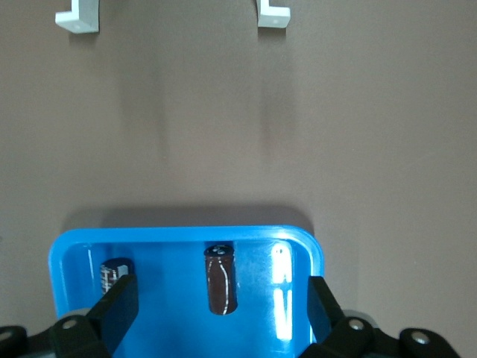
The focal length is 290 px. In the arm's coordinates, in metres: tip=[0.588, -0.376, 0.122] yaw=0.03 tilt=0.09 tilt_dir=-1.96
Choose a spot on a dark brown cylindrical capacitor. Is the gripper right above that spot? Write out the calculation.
Dark brown cylindrical capacitor: at (219, 255)
Spot straight below the gripper: (233, 232)
Error right in the image: about -0.014 m
Error up in the image: about -0.024 m
Image right, in the arm's axes = (cos(yaw), sin(yaw)) = (cos(0.03), sin(0.03)) = (1.000, 0.030)
Image up, in the arm's axes = (-sin(yaw), cos(yaw)) = (-0.030, 1.000)
Move = error right * image right + error up * image up = -0.014 * (1.000, 0.030) + (-0.024) * (-0.030, 1.000) = (-0.013, -0.024) m
Target = tip + move = (0.588, -0.376) + (-0.013, -0.024) = (0.575, -0.400) m
Length of the move = sqrt((-0.013)^2 + (-0.024)^2) = 0.027 m
Lined up (within 0.02 m)? 0.027 >= 0.02, so no
